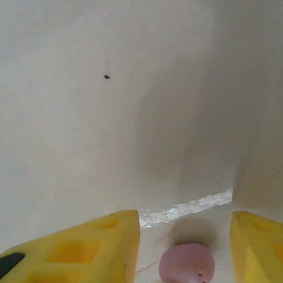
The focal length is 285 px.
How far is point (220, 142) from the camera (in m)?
0.090
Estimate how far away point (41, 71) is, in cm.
9.2
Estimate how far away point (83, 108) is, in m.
0.095
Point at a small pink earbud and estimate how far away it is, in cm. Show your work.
Location: (187, 265)
Opposite edges: (158, 272), (214, 260)
Size in the image = sqrt((214 - 158)**2 + (272 - 260)**2) = 57 px
True size ~ 2.2 cm
Depth = focal length * true size / size in the image = 285 * 2.2 / 57 = 11.0 cm
